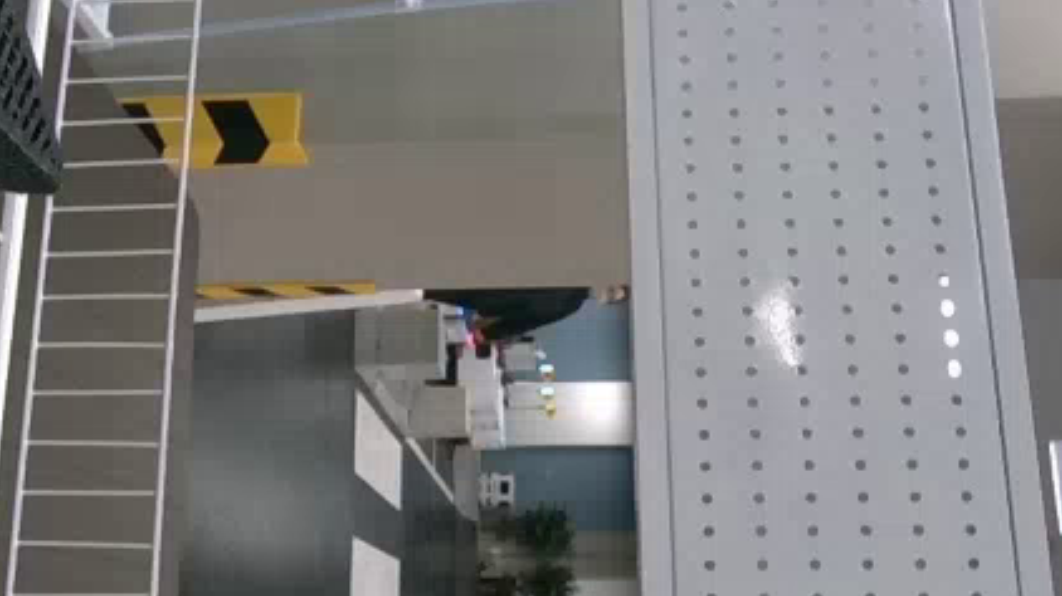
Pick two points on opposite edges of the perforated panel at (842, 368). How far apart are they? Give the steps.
Real size ≈ 19.2 cm
Edge pixels: (638, 382), (1022, 357)
Apparent size = sqrt((1022 - 638)^2 + (382 - 357)^2) = 385 px
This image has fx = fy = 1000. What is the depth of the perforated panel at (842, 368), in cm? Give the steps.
Depth = focal length * real size / apparent size = 1000 * 19.2 / 385 = 49.9 cm
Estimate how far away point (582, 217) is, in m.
1.985
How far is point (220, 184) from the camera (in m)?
1.870
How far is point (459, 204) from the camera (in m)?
1.942
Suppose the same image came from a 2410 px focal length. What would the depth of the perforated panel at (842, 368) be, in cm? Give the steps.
Depth = focal length * real size / apparent size = 2410 * 19.2 / 385 = 120.2 cm
